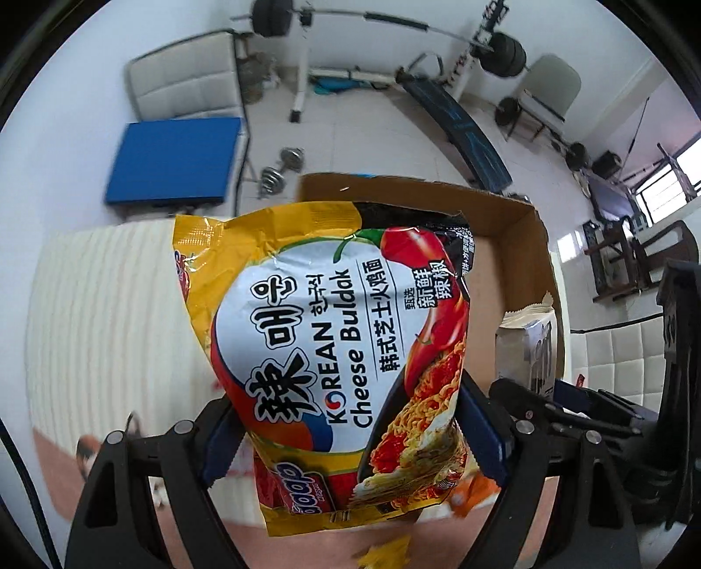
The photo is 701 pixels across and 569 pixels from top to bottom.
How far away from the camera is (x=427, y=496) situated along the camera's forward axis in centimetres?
10.1

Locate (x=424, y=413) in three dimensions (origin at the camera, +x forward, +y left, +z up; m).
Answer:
(0.083, -0.025, -0.040)

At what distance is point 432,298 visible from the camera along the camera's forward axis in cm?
8.0

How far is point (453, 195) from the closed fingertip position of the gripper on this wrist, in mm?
293

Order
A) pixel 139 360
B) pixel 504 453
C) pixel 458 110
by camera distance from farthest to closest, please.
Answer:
1. pixel 458 110
2. pixel 139 360
3. pixel 504 453

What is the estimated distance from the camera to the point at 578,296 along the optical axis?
1.261 meters

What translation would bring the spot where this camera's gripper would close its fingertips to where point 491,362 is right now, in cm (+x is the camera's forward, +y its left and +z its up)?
(21.7, -20.3, -6.2)

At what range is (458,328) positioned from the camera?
0.083m

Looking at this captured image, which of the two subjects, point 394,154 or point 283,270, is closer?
point 283,270

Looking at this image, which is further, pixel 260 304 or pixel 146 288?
pixel 146 288

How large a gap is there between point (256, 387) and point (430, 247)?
6.9cm

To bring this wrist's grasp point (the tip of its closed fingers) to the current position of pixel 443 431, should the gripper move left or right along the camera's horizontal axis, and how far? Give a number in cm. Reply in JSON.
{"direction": "right", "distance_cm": 3.4}

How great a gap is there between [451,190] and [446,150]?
1322 mm

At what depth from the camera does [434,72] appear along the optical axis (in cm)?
125.7

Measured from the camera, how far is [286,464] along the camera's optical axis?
0.079 meters

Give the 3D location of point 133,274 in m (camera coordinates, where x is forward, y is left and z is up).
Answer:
(0.314, 0.336, 0.034)

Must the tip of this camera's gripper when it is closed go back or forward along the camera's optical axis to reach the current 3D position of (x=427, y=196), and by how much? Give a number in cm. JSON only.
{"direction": "forward", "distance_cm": 20.3}

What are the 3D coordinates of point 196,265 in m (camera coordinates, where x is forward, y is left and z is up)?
(0.082, 0.053, 0.011)

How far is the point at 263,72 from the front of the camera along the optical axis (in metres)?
1.184

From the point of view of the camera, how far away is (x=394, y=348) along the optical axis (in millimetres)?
78

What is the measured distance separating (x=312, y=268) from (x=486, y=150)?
159.5cm

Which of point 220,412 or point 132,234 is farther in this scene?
point 132,234

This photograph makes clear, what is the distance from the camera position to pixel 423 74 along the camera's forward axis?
49.50 inches

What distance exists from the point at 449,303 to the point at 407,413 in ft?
0.125

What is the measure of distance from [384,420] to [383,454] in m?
0.016

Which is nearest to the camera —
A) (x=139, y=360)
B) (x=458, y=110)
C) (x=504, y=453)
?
(x=504, y=453)

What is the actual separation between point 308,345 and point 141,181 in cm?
81.8
